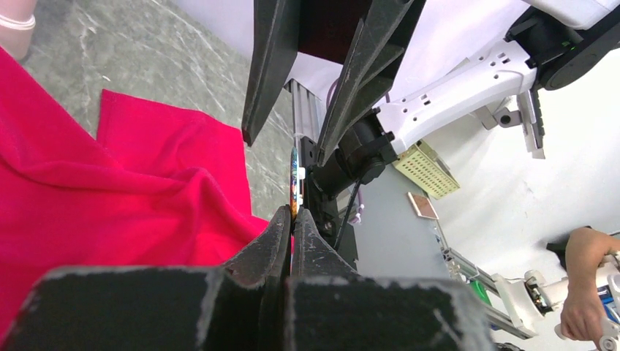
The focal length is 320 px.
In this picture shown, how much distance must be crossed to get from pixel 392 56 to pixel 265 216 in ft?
0.931

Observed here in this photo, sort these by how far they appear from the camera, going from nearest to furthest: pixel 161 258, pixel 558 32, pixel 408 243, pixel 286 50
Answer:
pixel 286 50
pixel 161 258
pixel 558 32
pixel 408 243

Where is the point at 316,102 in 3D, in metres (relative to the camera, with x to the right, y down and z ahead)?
(0.018, -0.177, 0.743)

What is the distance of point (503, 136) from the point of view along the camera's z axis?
1.161 m

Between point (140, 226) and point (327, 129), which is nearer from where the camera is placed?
point (327, 129)

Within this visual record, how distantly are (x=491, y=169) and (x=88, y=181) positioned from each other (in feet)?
4.632

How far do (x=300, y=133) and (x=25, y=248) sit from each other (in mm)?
454

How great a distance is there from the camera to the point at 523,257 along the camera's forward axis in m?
2.036

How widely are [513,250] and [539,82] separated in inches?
75.70

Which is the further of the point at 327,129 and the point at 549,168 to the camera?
the point at 549,168

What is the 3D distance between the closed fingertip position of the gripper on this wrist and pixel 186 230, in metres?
0.123

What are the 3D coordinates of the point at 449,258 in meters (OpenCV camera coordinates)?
(0.361, 0.209, 0.810)

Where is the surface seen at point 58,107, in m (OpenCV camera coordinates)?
(-0.207, -0.058, 0.258)

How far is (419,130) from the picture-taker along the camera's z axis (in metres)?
0.433

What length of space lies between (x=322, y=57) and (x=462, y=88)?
292mm

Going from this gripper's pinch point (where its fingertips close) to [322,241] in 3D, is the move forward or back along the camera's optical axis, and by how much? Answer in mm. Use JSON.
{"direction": "back", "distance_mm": 50}

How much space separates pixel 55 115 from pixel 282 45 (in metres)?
0.219

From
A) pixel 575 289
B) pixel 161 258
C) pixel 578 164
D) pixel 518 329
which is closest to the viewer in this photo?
pixel 161 258

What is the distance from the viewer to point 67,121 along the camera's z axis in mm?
260

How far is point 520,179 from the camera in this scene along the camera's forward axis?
1.380 meters

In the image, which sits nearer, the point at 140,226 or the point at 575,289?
the point at 140,226

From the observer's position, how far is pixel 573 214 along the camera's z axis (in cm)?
168.0

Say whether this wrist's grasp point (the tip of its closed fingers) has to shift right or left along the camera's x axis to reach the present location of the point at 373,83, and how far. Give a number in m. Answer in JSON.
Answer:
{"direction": "right", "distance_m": 0.043}

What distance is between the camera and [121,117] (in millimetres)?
326

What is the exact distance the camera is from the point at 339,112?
139mm

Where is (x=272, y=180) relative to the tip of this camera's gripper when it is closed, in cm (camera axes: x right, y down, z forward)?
(-4.7, -1.3, 31.0)

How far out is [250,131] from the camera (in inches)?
5.80
